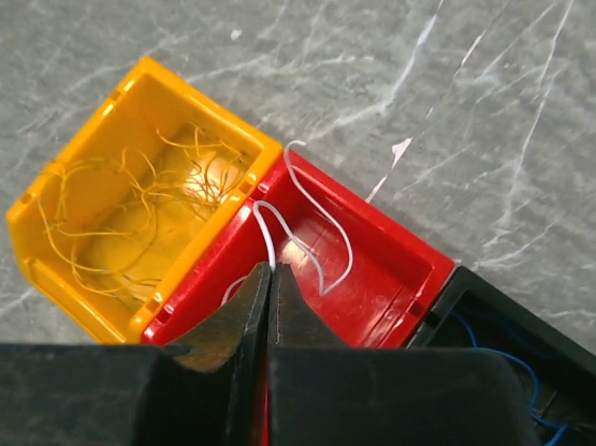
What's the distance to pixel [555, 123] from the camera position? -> 329 mm
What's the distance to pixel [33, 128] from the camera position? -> 366 mm
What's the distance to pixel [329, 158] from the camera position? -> 337 mm
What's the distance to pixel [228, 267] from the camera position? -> 260 mm
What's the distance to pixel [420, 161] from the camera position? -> 331 mm
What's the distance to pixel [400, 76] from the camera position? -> 348 mm
